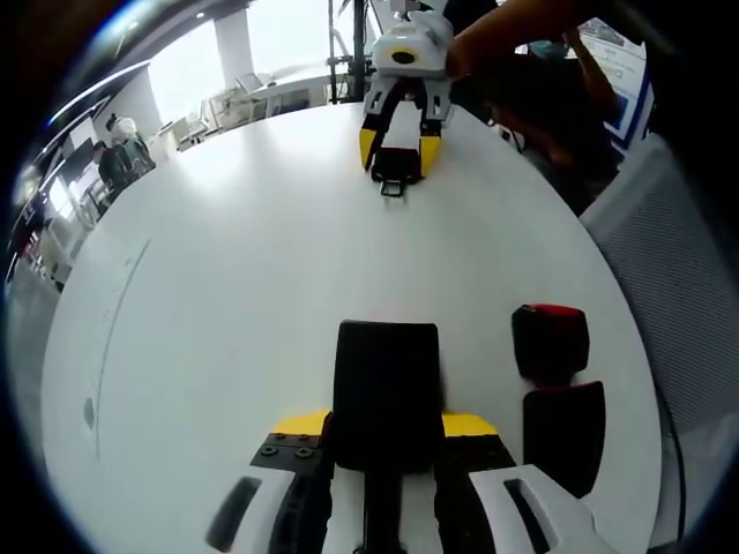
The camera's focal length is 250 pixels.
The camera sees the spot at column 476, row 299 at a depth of 0.160m.
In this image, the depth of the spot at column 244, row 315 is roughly 0.156m.
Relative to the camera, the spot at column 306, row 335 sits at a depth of 0.148m.
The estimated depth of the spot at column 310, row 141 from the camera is 0.317m.
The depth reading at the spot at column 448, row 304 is 0.159m.
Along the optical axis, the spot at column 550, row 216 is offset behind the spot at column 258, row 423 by 0.096m.
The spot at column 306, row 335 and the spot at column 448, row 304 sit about 0.094m from each other.
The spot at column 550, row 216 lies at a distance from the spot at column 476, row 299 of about 0.158m.
